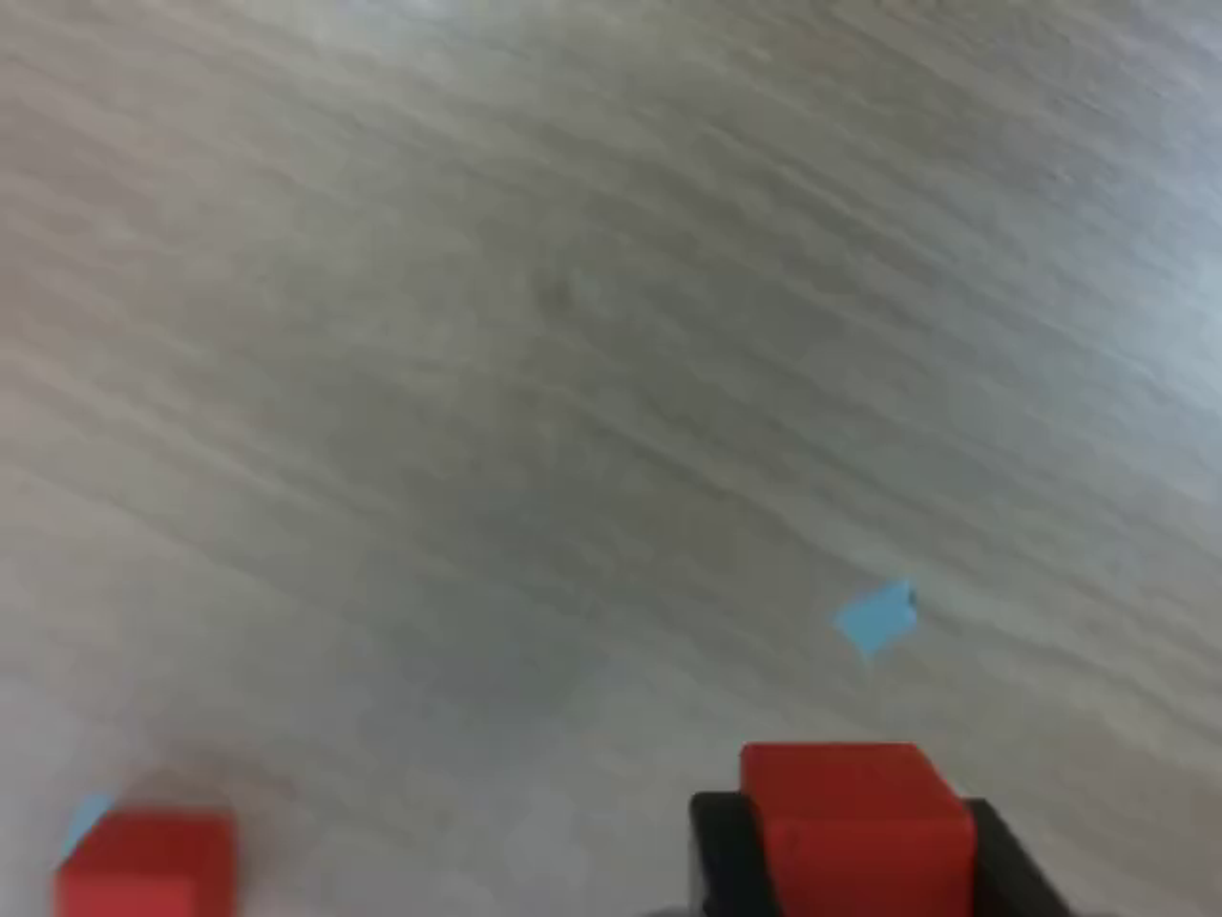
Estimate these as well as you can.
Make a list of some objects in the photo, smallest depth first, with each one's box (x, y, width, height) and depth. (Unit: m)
- blue tape piece: [834, 581, 82, 80]; 0.228 m
- blue tape piece: [61, 795, 54, 65]; 0.234 m

